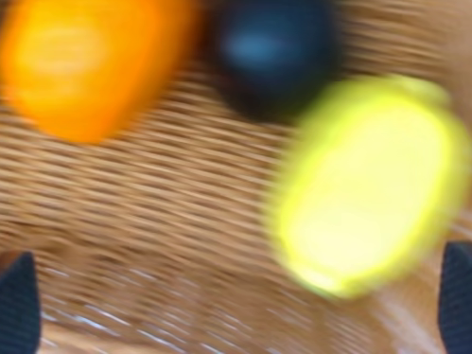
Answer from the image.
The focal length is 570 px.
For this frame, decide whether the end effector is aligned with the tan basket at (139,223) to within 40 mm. No.
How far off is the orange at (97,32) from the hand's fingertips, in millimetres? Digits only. 123
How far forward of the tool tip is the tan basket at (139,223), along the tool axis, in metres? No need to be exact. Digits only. 0.14
